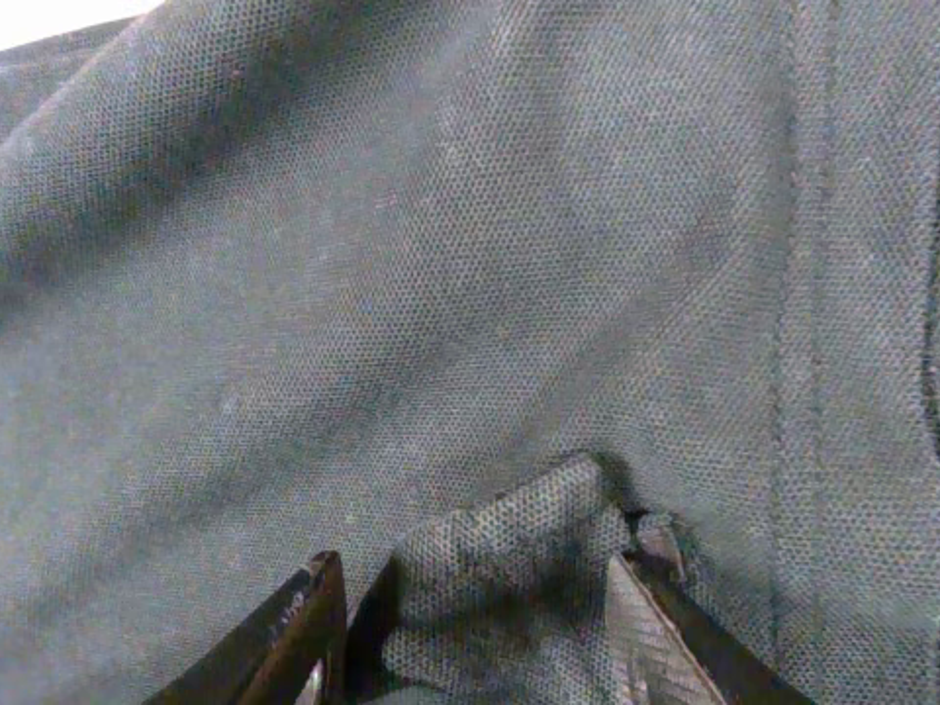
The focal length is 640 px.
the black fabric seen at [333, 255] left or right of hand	left
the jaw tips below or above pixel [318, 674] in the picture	above
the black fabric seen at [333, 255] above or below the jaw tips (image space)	above
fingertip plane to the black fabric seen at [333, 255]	3.8 cm
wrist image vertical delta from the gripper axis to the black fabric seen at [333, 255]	up by 3.9 cm
